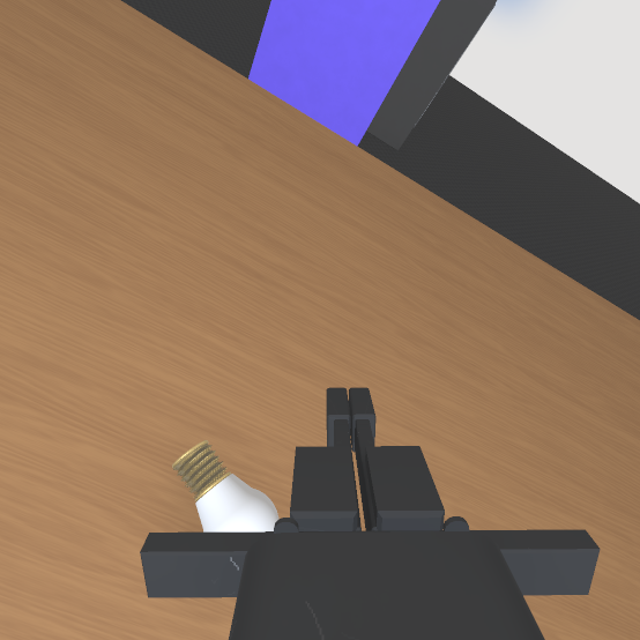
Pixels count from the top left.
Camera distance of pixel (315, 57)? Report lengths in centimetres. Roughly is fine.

roughly 148 cm

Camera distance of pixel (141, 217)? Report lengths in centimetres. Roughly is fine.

roughly 36 cm

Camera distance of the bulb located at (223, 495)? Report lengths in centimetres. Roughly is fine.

roughly 23 cm

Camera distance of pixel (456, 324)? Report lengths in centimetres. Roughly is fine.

roughly 47 cm

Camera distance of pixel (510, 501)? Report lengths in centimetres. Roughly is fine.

roughly 36 cm

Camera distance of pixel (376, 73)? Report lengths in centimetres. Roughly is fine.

roughly 147 cm

